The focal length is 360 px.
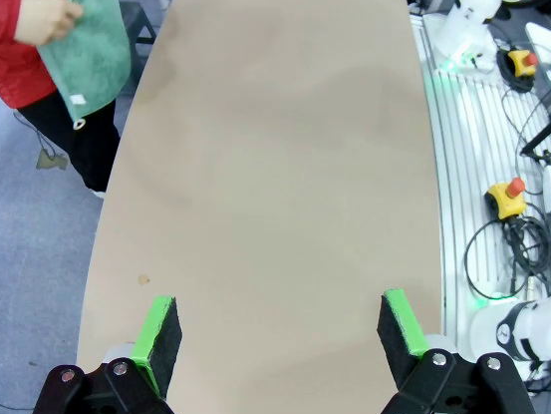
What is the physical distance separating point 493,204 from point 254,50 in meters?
0.65

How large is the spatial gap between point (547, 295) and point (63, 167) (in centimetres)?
196.3

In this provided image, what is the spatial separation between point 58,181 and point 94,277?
1274mm

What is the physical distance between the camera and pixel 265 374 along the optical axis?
51.2cm

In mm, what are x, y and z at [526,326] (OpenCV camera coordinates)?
(438, 211, 501)

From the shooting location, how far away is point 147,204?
1.956 feet

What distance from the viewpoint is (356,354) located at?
528 mm

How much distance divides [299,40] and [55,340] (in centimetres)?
149.7

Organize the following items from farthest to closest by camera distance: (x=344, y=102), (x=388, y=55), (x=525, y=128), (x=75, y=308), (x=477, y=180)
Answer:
1. (x=75, y=308)
2. (x=525, y=128)
3. (x=477, y=180)
4. (x=388, y=55)
5. (x=344, y=102)

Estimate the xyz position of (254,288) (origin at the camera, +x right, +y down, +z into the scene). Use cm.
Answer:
(-3.3, 12.8, 55.7)

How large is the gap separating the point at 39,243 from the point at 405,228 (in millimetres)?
1575

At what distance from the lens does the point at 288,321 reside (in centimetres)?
54.2

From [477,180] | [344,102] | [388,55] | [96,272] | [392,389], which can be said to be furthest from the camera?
[477,180]

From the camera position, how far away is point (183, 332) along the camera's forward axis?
52.7 centimetres

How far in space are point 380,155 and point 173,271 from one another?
41.9 cm

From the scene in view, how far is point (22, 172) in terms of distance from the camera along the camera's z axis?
5.080ft

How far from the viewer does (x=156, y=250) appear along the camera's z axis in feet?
1.87

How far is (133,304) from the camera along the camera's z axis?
1.763 feet

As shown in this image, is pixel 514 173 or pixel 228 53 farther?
pixel 514 173

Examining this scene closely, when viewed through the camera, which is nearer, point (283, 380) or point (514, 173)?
point (283, 380)

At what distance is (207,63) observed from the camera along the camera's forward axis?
705 mm

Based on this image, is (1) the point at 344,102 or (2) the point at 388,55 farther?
(2) the point at 388,55

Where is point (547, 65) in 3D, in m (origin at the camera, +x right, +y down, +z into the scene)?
(0.903, -0.467, 0.889)
